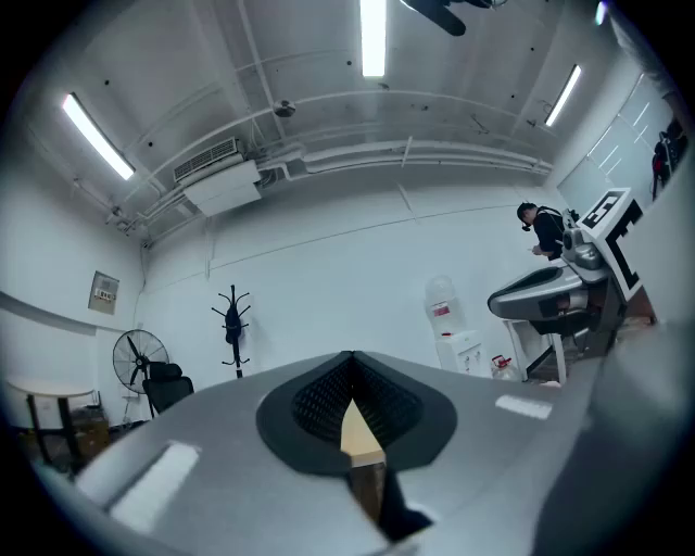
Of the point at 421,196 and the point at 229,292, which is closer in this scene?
the point at 229,292

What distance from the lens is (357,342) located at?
1.33 meters

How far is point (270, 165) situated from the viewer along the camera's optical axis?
1392 millimetres

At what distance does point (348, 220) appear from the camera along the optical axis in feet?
5.76

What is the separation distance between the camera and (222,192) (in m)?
1.45

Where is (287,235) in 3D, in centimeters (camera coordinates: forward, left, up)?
(173.2, 69.5, 44.4)

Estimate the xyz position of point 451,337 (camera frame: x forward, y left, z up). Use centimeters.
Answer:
(112.7, -79.9, -49.2)

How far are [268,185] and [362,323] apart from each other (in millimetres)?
1974

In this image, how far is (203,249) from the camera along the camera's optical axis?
1.72m

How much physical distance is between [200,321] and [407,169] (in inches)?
128.43

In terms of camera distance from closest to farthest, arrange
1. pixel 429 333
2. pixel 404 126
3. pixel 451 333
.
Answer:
pixel 451 333, pixel 429 333, pixel 404 126

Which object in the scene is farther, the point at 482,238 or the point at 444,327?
the point at 482,238

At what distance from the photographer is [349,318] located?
140.2cm

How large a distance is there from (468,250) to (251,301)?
237.8cm

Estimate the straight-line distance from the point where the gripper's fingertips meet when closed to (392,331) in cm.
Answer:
136.6

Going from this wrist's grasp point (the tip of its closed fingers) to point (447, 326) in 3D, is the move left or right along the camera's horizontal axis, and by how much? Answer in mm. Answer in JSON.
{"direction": "right", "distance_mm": 771}

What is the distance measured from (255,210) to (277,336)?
1.62 meters

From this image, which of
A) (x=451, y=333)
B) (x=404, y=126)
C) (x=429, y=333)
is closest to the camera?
(x=451, y=333)

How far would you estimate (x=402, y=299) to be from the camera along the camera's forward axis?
56.79 inches

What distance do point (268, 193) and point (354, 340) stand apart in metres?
2.15

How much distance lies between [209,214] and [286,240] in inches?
45.45

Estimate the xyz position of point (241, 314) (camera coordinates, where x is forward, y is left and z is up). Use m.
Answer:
(1.324, 0.990, -0.363)

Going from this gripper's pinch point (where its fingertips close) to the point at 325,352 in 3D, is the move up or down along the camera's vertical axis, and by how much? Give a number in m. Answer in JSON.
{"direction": "down", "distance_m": 0.609}

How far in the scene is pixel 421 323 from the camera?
1.36 metres

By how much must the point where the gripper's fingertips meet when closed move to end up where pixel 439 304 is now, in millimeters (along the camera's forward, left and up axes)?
(1103, -712, -186)

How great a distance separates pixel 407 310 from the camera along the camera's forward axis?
1409mm

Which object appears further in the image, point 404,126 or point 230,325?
point 404,126
